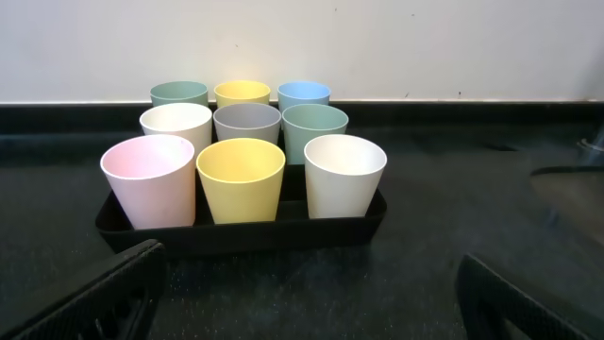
Is the fingertip distance to the pink cup at x=147, y=166 shorter than 58 cm? True or false?
=> true
How much lateral travel brings the tool tip in line with the yellow cup at x=240, y=161?
=> left: 6.8 cm
The distance from the gripper fingertips to the black rectangular tray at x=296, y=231 is what?
=> 18.1 cm
How far in front of the tool tip does the yellow cup at x=240, y=161 sit along the approach axis, ignoring sideways offset?
=> 20.0 cm
